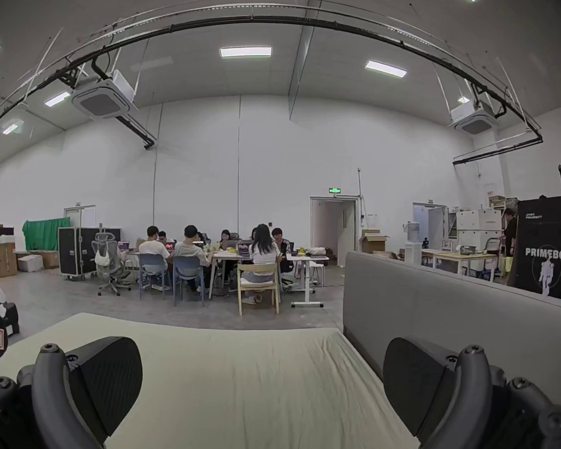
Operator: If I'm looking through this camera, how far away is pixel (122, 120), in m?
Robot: 3.95 m.
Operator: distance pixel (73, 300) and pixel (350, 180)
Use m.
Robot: 7.38 m.
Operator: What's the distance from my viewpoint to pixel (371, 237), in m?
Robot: 5.82 m.
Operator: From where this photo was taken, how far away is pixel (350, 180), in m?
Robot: 6.40 m.
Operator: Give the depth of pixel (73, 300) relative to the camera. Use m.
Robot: 2.39 m.
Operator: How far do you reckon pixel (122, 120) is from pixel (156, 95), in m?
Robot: 2.16 m.
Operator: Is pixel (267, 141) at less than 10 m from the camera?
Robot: Yes.
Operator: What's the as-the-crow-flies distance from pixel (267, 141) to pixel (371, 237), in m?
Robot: 4.02 m.
